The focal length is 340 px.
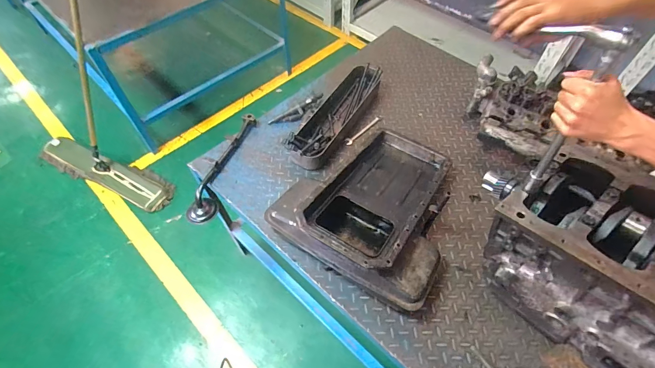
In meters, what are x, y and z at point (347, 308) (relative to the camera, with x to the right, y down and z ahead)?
(0.048, 0.298, 0.815)

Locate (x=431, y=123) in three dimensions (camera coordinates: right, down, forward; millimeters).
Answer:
(342, -199, 1121)

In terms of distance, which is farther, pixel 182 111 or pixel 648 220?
pixel 182 111

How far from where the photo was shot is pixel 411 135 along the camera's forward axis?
3.614 feet

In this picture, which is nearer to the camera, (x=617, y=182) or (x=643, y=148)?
(x=643, y=148)

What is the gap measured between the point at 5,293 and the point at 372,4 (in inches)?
92.80

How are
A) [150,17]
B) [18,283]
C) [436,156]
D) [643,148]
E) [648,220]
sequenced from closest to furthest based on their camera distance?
[643,148] → [648,220] → [436,156] → [18,283] → [150,17]

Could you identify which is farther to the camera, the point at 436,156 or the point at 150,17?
the point at 150,17

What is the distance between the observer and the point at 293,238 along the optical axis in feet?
2.725

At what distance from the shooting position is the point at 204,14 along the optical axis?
1.711 m

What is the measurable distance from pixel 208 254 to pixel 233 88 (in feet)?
3.089

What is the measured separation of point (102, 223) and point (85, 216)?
0.313 feet

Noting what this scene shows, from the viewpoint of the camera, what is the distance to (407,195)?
2.990ft

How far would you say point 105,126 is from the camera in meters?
1.552

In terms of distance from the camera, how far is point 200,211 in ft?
3.239

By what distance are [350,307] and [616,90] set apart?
0.648 m

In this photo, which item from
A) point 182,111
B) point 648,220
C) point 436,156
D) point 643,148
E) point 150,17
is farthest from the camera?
point 182,111

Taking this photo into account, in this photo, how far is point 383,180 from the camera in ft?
3.110

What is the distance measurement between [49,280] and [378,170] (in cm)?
146.4

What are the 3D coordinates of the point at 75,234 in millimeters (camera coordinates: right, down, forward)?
(-1154, 233, 1560)

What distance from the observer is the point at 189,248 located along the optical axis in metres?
1.563

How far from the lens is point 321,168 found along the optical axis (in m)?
1.033

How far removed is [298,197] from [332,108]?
40.0cm
